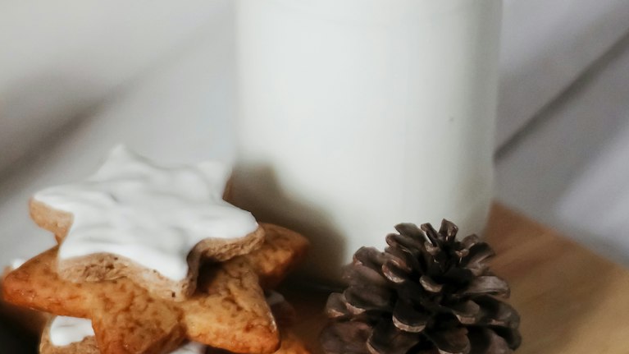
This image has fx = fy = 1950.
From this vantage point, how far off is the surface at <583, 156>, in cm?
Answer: approximately 63.0 cm
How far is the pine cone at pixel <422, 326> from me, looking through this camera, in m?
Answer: approximately 0.485 m
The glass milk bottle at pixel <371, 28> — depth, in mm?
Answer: approximately 514 mm
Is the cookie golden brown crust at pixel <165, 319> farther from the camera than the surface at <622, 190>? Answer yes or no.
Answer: no
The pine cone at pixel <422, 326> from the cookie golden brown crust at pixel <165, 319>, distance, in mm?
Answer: approximately 64 mm
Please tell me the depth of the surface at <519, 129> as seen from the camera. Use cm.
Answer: approximately 64.8 cm
